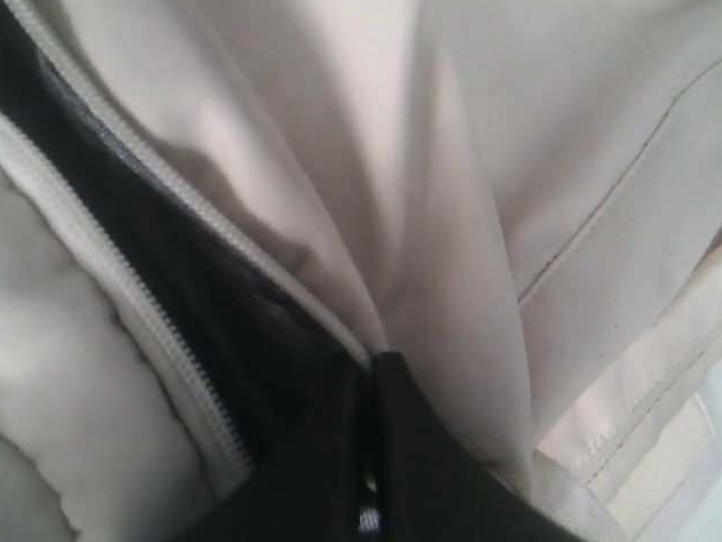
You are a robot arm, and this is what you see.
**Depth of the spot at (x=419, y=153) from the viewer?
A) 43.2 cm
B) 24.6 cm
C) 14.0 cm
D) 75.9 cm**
C) 14.0 cm

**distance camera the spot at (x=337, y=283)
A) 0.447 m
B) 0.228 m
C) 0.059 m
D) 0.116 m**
D) 0.116 m

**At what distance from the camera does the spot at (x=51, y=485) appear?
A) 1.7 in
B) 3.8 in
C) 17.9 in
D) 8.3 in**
B) 3.8 in

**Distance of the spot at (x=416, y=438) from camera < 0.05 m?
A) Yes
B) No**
B) No

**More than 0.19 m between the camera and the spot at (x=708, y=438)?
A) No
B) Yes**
B) Yes

